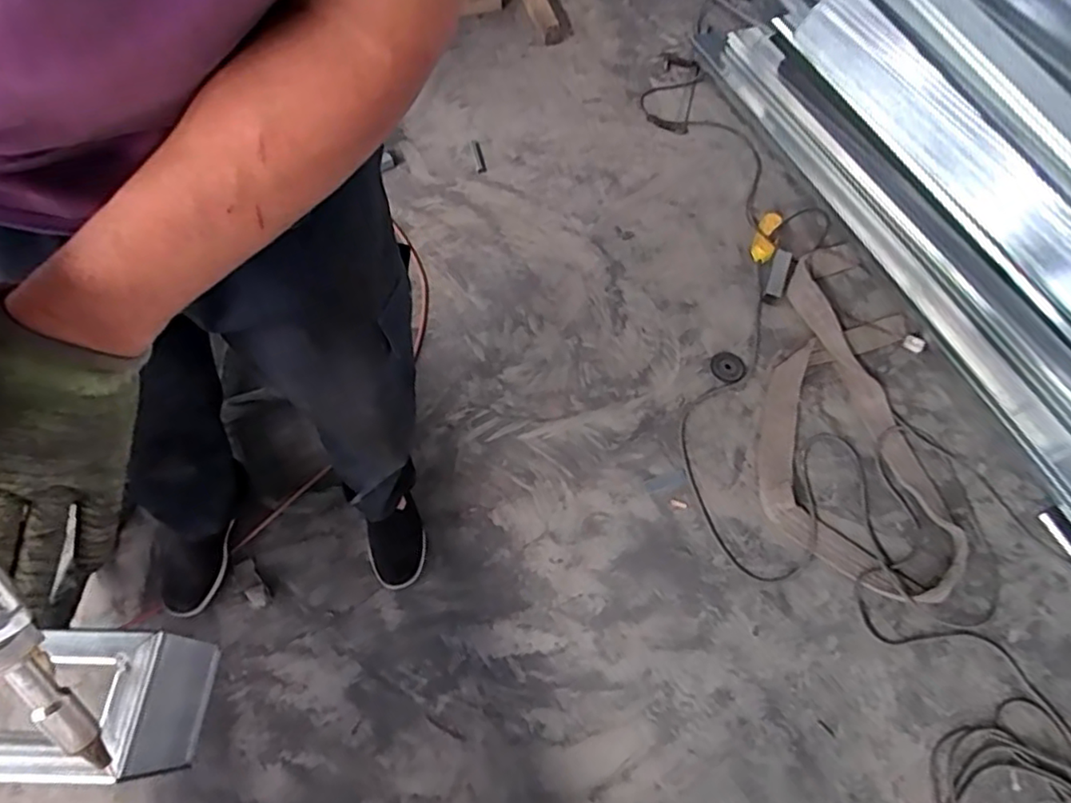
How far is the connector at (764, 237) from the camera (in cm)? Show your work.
Opposite edges: (772, 211), (758, 263)
Physical span ≈ 14.8 cm
Span in pixels = √((772 − 758)² + (263 − 211)²) = 54 px
Focal length ≈ 610 px
Depth = focal length × physical span ÷ span in pixels = 610 × 14.8 ÷ 54 = 167.2 cm
